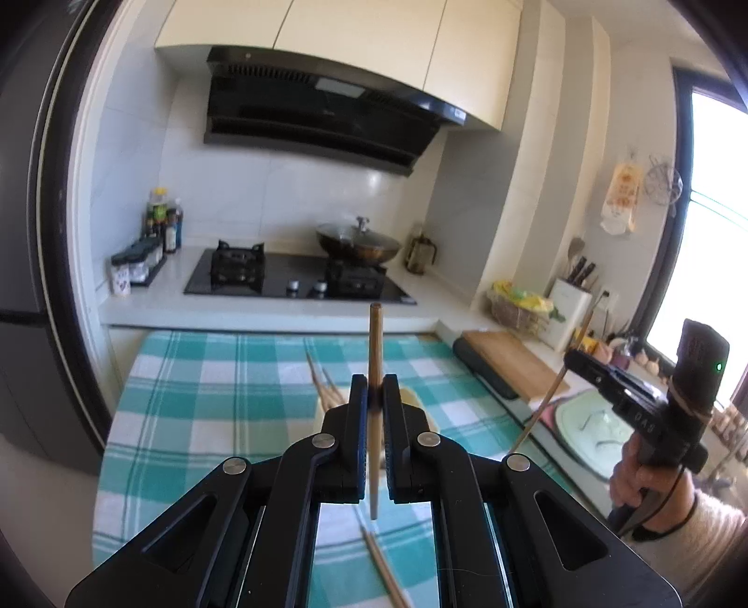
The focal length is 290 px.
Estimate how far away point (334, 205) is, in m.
1.205
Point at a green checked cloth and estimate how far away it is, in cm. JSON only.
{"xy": [211, 402], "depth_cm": 46.8}
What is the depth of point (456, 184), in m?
1.174
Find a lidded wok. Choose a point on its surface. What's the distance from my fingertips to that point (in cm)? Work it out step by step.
Where the fingertips would meet: pixel (370, 384), depth ≈ 13.1 cm
Lidded wok: pixel (358, 243), depth ≈ 90.8 cm
Ahead = object depth − fingertip depth = 90.8 − 13.1 = 77.7 cm
Right of the fingertips ≈ -4.1 cm
Down from the fingertips ≈ -24.5 cm
Distance = √(ahead² + right² + down²) = √(77.7² + (-4.1)² + (-24.5)²) = 81.6 cm
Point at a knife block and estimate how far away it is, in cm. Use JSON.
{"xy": [568, 304], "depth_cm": 87.3}
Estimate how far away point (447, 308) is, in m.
1.027
